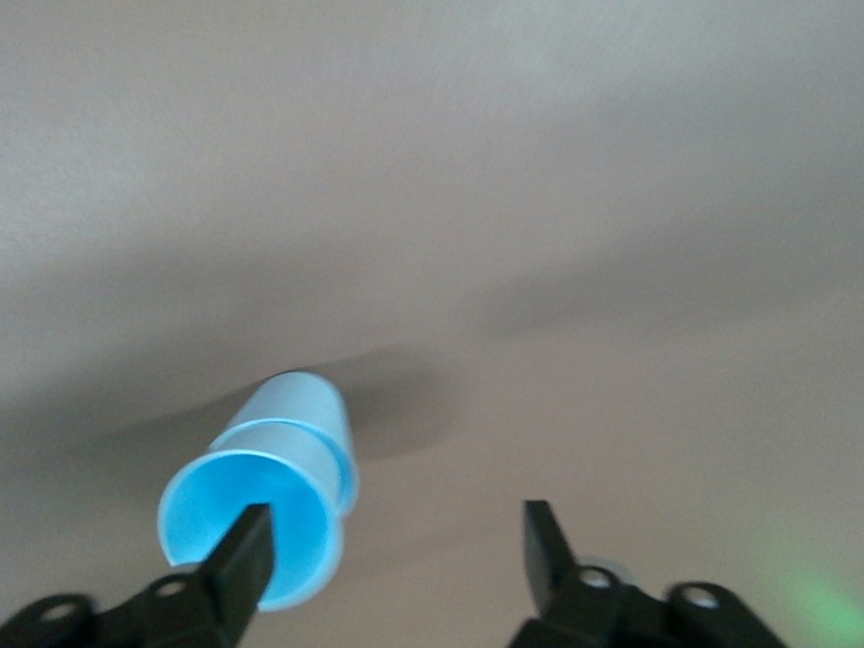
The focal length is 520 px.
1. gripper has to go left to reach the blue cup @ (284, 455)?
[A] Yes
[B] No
[A] Yes
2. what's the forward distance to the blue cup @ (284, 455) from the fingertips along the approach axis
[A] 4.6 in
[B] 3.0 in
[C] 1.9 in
[C] 1.9 in
